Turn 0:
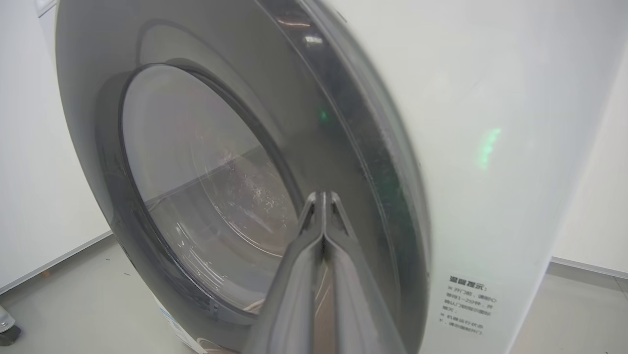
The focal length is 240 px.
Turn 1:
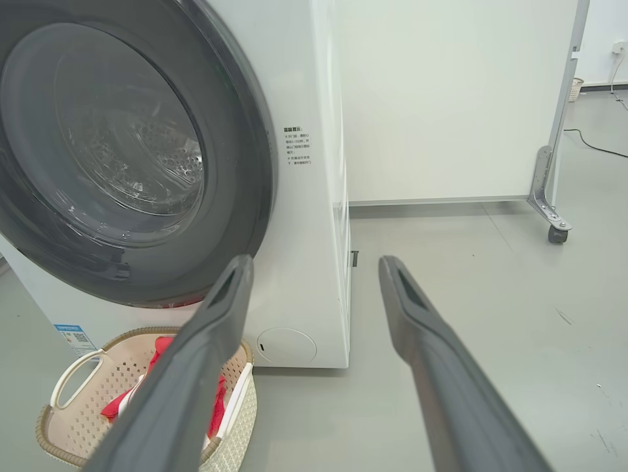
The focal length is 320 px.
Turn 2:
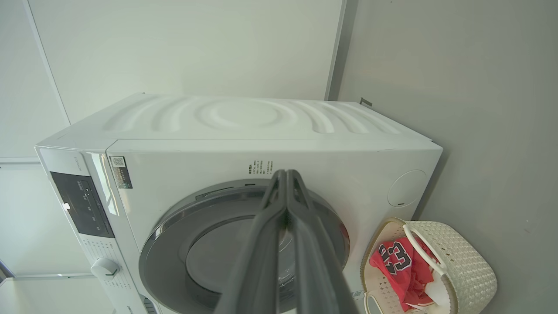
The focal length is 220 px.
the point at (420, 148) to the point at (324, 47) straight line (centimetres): 58
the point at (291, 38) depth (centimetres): 76
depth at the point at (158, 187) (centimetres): 31
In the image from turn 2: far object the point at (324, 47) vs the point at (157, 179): point at (324, 47)
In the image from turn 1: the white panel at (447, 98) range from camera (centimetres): 80
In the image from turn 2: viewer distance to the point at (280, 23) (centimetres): 73
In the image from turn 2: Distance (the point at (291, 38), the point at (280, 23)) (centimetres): 6
